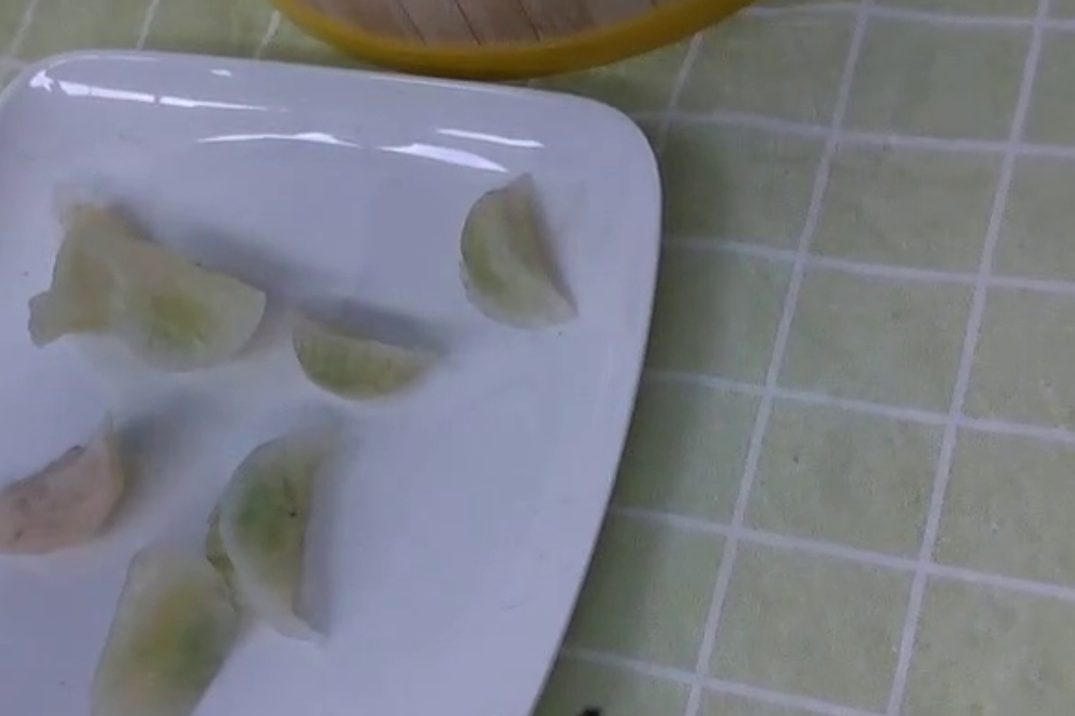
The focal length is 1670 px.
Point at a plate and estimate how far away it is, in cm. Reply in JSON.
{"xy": [301, 172], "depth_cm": 50.7}
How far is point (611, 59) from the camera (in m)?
0.490
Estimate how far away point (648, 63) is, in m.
0.486
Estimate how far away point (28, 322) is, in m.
0.517
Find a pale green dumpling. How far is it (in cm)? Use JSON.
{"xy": [179, 615], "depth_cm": 44.5}
